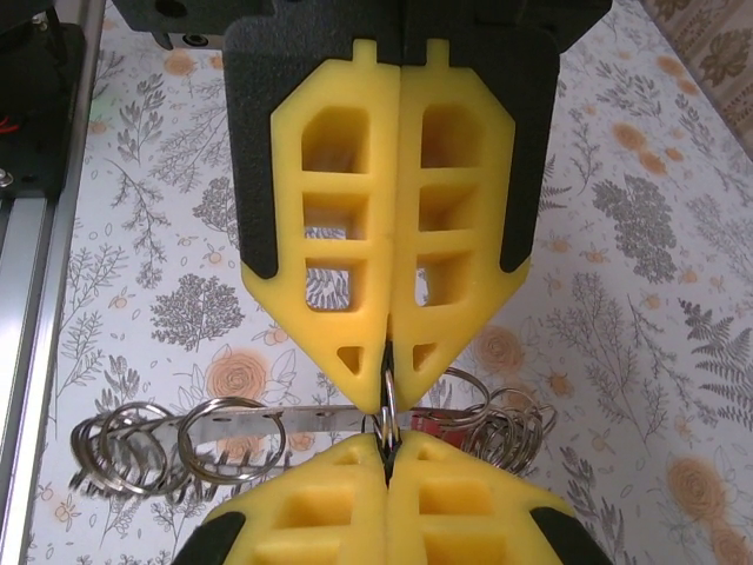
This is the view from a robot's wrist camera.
Tell me the gap between the fingertips and the silver strip at pixel (25, 483). Answer in centimetres.
27.9 cm
